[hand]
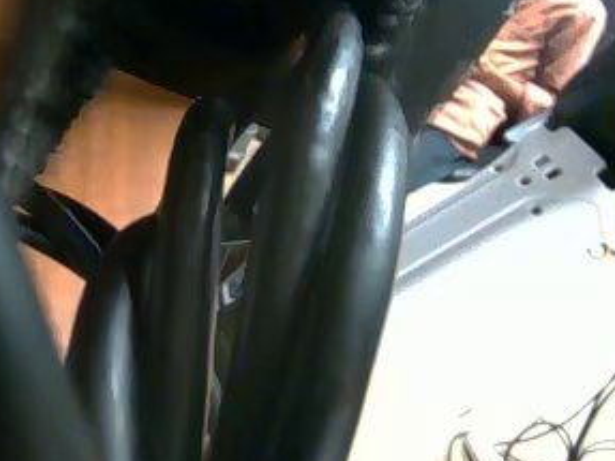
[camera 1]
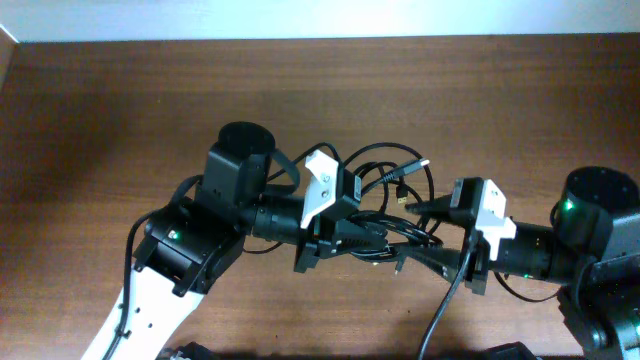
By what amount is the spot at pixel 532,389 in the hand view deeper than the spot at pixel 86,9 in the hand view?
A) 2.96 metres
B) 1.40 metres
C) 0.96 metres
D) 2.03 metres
D
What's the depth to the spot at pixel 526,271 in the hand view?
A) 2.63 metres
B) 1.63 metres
A
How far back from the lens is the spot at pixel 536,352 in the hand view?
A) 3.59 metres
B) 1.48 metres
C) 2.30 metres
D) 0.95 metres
C
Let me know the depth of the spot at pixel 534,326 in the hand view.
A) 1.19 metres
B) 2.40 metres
B
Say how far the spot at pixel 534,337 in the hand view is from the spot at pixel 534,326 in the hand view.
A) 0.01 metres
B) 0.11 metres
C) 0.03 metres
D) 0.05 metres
D
